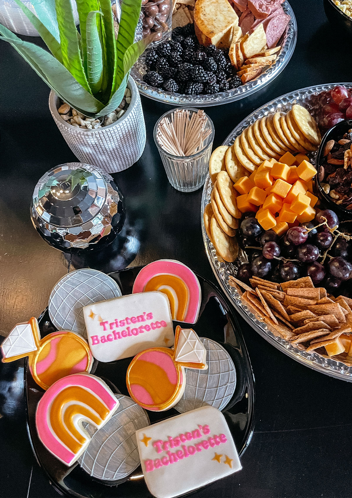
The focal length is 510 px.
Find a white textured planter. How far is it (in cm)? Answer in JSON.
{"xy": [107, 138], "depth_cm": 59.2}
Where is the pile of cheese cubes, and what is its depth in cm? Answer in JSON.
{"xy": [279, 192], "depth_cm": 57.3}
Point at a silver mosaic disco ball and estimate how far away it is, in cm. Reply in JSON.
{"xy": [77, 208], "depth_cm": 56.4}
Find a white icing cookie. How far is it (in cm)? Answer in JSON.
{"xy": [128, 325], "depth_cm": 56.2}
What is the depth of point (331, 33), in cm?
78.0
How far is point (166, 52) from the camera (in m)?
0.712
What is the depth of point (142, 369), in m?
0.543
